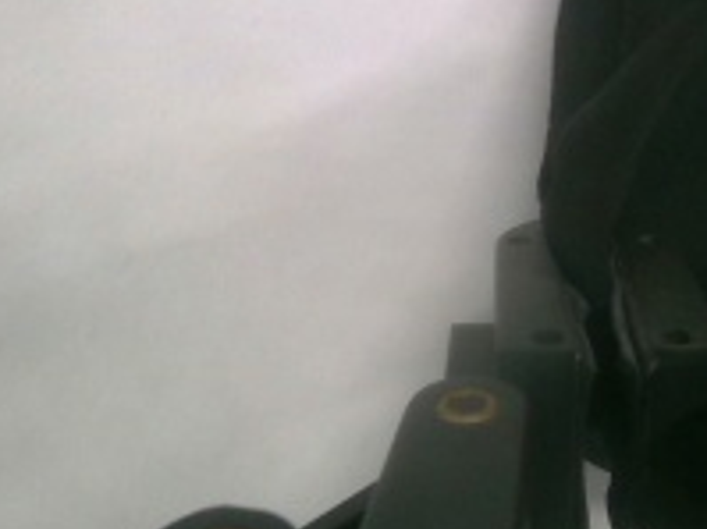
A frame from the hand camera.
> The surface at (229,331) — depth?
Around 4.7 inches
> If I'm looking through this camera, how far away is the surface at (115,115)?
Around 5.0 inches
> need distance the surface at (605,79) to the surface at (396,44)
Around 1.5 inches
